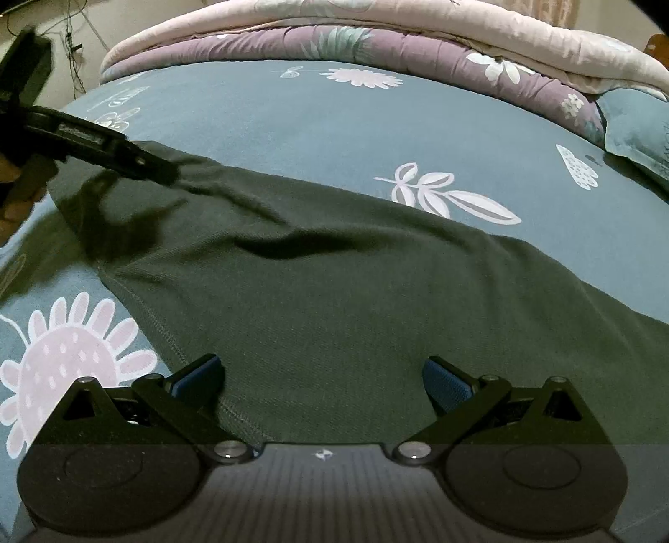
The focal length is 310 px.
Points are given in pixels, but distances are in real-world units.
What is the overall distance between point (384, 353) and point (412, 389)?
22mm

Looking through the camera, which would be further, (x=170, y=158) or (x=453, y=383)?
(x=170, y=158)

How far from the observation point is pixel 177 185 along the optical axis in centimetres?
23.1

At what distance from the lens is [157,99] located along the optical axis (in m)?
0.430

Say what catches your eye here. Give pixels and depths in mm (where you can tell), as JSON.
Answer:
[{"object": "teal pillow", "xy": [640, 121]}, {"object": "dark green knit garment", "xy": [356, 293], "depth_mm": 164}]

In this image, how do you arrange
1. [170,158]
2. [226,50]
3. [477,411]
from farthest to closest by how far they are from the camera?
[226,50] > [170,158] > [477,411]

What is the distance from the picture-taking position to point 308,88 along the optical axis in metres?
0.405

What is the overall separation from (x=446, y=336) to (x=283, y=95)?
0.399 m

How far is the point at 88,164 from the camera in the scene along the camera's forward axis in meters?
0.272

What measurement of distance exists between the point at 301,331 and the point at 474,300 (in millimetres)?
95

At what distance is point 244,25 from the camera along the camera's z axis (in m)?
0.568

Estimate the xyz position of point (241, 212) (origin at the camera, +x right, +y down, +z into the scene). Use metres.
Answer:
(-0.057, -0.052, 0.205)

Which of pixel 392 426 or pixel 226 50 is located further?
pixel 226 50

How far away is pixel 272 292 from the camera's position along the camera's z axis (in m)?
0.165

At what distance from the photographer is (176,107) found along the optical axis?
1.254 feet

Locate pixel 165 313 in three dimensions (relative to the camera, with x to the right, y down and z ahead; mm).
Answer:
(-87, 14, 156)

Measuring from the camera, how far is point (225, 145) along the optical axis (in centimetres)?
28.0

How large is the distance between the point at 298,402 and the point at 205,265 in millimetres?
99
